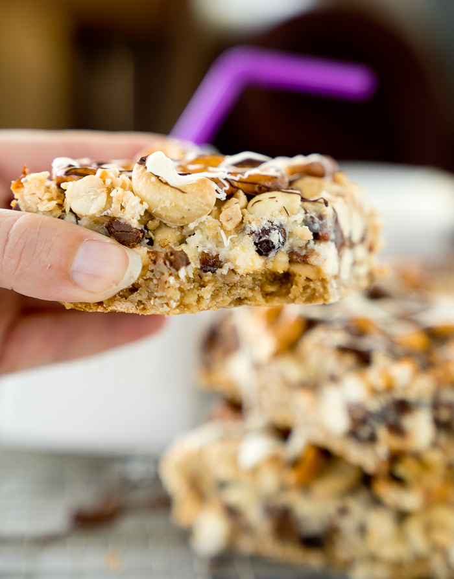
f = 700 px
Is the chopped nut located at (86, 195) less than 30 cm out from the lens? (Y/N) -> Y
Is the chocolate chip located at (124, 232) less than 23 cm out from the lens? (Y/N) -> Y
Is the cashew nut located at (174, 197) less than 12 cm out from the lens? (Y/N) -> N
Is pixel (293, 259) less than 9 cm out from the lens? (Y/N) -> N
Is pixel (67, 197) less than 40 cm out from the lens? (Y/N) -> Y
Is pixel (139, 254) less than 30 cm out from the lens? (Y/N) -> Y
